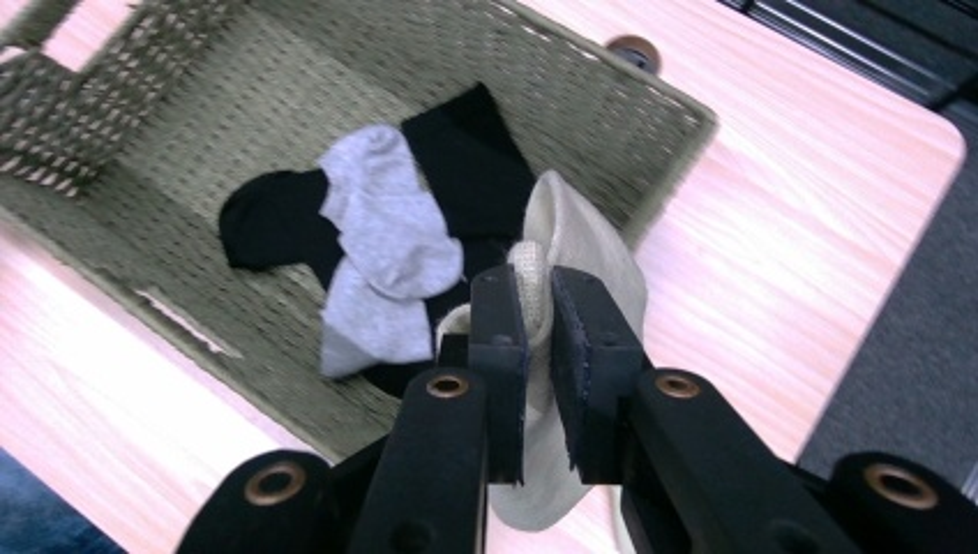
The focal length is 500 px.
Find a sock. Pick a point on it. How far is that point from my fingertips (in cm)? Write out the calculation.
Where the fingertips would meet: pixel (527, 306), depth ≈ 11.2 cm
Sock: pixel (462, 146), depth ≈ 37.9 cm
Forward = object depth − fingertip depth = 37.9 − 11.2 = 26.7 cm
Right of the fingertips ≈ -2.8 cm
Down from the fingertips ≈ -10.5 cm
Distance = √(forward² + right² + down²) = √(26.7² + (-2.8)² + (-10.5)²) = 28.8 cm
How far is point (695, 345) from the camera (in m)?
0.358
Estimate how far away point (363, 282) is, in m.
0.346
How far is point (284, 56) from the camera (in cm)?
40.9
